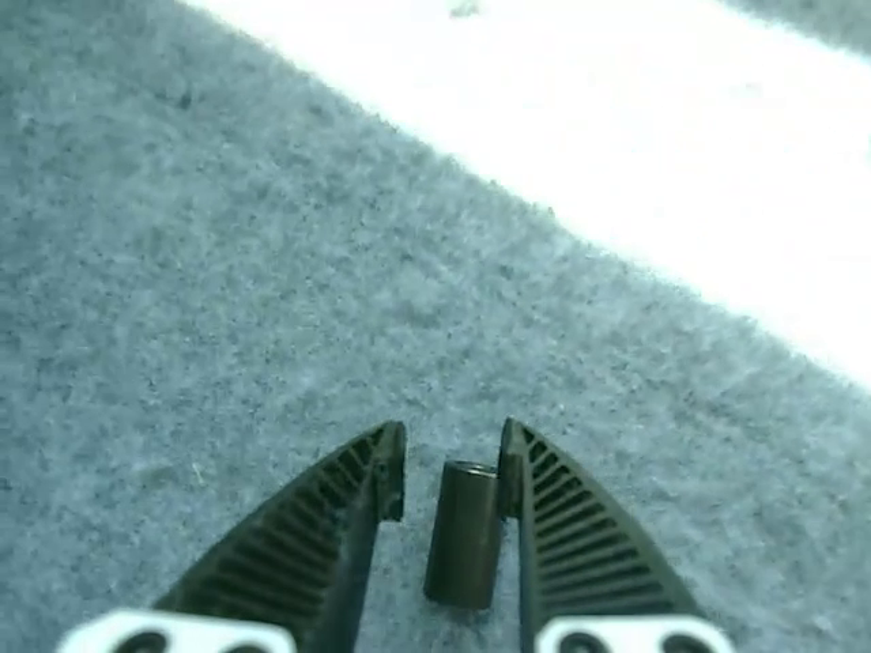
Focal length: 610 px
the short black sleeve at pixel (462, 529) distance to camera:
152 mm.
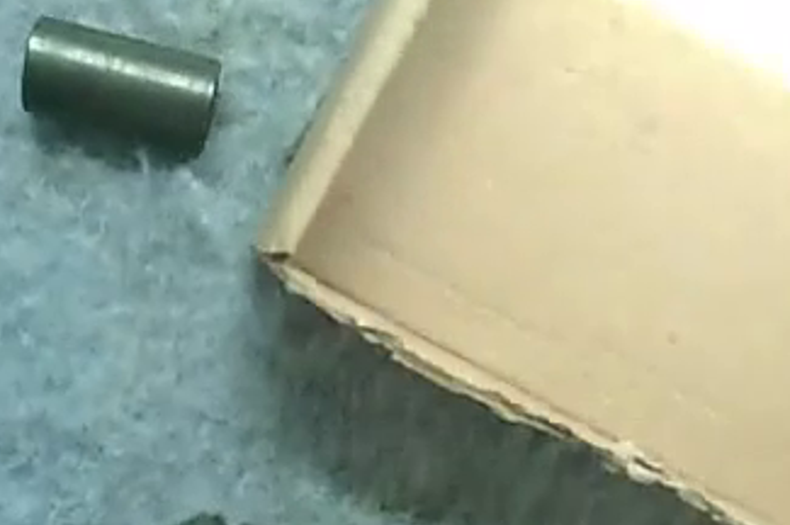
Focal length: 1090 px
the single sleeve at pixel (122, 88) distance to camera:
197 mm.
